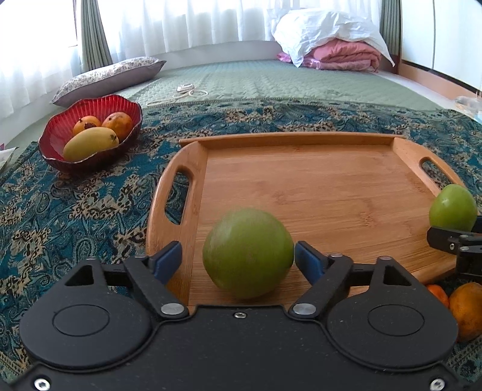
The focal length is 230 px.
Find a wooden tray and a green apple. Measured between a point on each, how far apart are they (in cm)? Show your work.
Wooden tray: pixel (331, 168), depth ~ 26.9 cm
Green apple: pixel (248, 253), depth ~ 11.7 cm
Offset in the image plane ~ 12.7 cm
Depth offset = 26.9 - 11.7 = 15.2 cm
Total distance = sqrt(offset in the image plane**2 + depth offset**2) = sqrt(12.7**2 + 15.2**2) = 19.8 cm
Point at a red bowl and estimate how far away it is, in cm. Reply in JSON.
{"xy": [60, 132], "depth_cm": 33.0}
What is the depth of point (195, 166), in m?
0.27
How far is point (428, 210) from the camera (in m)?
0.20
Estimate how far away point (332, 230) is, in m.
0.19
